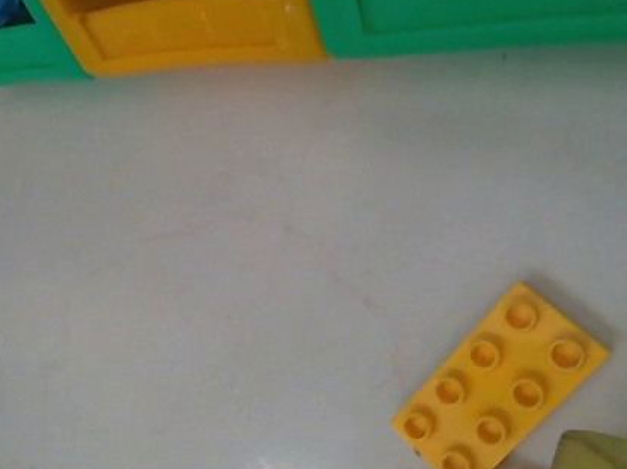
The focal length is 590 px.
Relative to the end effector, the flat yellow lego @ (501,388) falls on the right.
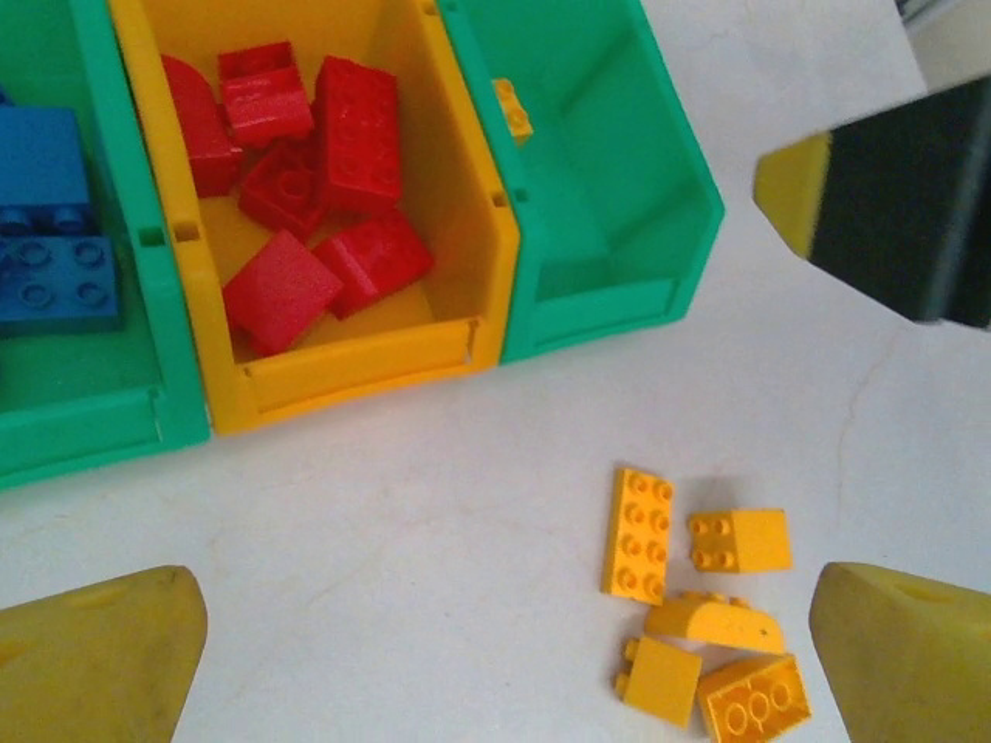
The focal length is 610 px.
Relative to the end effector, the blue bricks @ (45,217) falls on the left.
